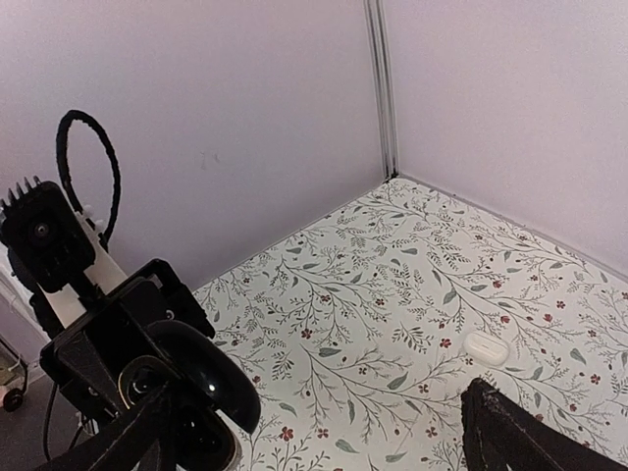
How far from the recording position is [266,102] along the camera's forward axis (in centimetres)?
62.1

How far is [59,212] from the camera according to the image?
123 mm

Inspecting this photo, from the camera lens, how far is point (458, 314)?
46.7 cm

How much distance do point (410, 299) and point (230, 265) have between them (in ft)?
1.312

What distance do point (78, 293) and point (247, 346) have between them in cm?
36.8

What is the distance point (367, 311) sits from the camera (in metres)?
0.509

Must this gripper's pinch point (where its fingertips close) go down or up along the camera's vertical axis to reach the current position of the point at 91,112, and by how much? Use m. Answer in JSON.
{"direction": "up", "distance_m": 0.249}

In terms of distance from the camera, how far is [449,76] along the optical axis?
0.597m

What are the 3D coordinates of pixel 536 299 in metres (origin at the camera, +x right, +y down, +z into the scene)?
(0.355, 0.107, 0.450)

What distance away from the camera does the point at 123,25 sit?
1.328 feet

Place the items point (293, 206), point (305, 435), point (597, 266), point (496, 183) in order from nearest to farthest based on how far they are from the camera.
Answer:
point (305, 435), point (597, 266), point (496, 183), point (293, 206)

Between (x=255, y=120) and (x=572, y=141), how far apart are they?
59.2cm

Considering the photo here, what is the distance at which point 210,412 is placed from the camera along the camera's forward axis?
97mm

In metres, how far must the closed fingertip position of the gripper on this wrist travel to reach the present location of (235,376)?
0.027

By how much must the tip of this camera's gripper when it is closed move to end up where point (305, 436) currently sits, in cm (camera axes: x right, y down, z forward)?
(-1.3, 19.8, 26.8)

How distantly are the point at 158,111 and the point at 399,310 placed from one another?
1.701 feet

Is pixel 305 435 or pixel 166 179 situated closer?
pixel 305 435

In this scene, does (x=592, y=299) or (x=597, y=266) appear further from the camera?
(x=597, y=266)

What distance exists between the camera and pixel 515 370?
1.209 feet

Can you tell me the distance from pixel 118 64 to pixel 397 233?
59.9cm

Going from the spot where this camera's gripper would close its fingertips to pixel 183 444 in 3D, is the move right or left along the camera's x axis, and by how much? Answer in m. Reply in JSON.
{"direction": "left", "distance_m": 0.045}

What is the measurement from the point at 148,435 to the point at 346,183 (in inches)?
31.21

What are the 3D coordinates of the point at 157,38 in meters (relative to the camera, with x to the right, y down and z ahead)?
(-0.263, -0.324, 0.451)

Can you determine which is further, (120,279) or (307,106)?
(307,106)

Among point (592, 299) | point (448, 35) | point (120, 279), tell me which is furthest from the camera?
point (448, 35)

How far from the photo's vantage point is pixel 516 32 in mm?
431

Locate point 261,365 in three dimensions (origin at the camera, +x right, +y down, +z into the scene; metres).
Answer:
(-0.078, 0.193, 0.460)
